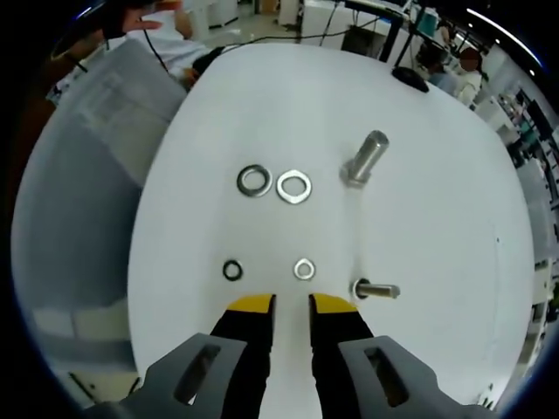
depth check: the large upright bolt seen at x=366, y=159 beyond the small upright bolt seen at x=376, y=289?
Yes
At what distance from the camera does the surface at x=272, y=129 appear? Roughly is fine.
From where the picture was taken, the surface at x=272, y=129 is about 20 centimetres away.
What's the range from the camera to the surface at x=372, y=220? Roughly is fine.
The estimated depth of the surface at x=372, y=220 from the camera is 17 centimetres.
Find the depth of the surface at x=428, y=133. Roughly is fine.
The surface at x=428, y=133 appears at a camera distance of 23 centimetres.
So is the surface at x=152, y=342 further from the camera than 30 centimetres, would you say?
No
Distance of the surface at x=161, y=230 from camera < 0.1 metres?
No
